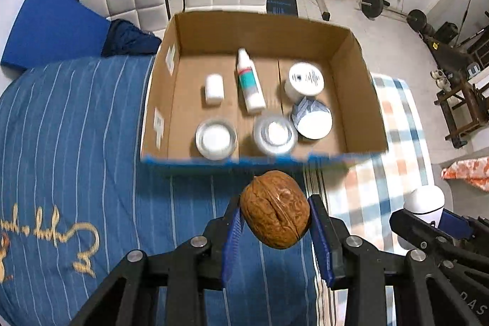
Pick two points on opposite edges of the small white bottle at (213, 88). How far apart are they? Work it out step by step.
True size ≈ 5.2 cm
Edges: (213, 73), (215, 105)
Apparent size = √((215 − 213)² + (105 − 73)²) = 32 px
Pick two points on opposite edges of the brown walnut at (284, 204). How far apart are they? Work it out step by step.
True size ≈ 3.0 cm
Edges: (249, 227), (303, 192)
Apparent size = √((303 − 249)² + (227 − 192)²) = 64 px
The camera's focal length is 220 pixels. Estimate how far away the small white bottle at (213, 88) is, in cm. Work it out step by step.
Distance = focal length × true size / apparent size = 220 × 5.2 / 32 = 35.8 cm
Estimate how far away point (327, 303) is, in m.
0.282
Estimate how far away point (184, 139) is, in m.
0.321
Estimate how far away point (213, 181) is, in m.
0.313
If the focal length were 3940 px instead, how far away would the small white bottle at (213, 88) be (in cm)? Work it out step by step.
Distance = focal length × true size / apparent size = 3940 × 5.2 / 32 = 640.2 cm
